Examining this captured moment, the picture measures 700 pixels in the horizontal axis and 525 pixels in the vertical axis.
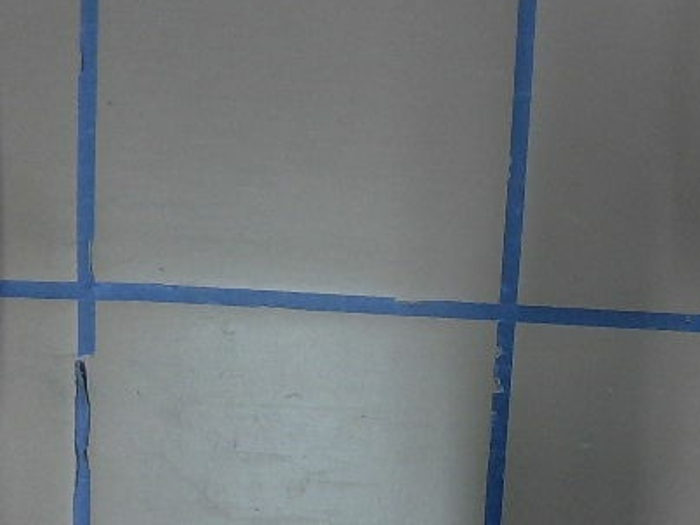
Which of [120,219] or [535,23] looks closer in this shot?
[535,23]

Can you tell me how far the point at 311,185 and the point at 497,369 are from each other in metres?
0.148

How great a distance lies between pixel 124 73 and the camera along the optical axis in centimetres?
47.1

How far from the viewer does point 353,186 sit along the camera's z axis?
0.458 m

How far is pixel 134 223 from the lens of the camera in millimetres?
474

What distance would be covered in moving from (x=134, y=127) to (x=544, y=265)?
0.243 metres

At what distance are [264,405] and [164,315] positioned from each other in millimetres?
78

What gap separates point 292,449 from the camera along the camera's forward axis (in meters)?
0.468

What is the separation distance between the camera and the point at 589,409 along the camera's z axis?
446 mm

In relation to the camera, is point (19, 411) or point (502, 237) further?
point (19, 411)

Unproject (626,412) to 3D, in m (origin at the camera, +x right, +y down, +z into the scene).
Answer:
(0.157, 0.085, 0.444)

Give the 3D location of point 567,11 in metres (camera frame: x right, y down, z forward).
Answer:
(0.118, -0.136, 0.440)

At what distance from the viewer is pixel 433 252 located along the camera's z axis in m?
0.454

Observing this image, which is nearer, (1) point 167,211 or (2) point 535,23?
(2) point 535,23

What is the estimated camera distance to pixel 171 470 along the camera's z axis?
47.7 cm

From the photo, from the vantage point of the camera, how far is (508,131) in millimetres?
446

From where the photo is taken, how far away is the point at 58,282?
0.481 metres

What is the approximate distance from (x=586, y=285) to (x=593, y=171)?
0.064m

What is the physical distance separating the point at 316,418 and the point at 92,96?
0.221m

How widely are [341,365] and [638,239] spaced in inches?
7.18

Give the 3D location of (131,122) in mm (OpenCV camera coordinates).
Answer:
(-122, -78, 472)
